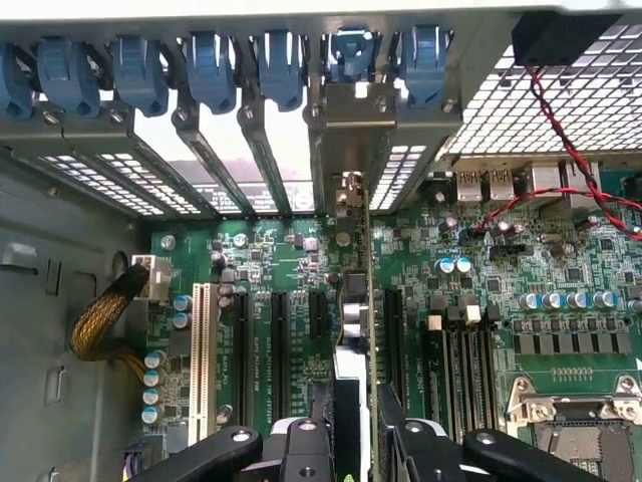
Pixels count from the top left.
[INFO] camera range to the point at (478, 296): 219 millimetres.
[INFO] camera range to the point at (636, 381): 209 millimetres.
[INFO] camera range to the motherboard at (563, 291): 219 millimetres.
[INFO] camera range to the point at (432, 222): 227 millimetres.
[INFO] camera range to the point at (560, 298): 213 millimetres.
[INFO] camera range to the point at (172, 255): 225 millimetres.
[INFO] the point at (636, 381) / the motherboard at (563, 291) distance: 58 millimetres.
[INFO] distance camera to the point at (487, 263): 222 millimetres.
